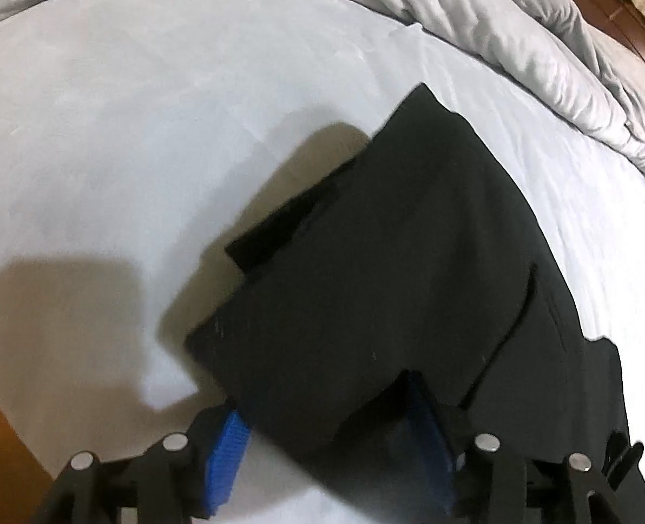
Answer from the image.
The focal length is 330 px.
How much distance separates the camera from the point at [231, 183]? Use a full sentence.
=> The point at [231, 183] sits 153 mm from the camera.
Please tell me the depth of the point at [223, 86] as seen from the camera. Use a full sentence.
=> The picture puts the point at [223, 86] at a depth of 169 mm.
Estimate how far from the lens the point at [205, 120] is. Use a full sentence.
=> From the lens, the point at [205, 120] is about 159 mm away.
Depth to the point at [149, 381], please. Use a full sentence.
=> The point at [149, 381] is at a depth of 108 mm.
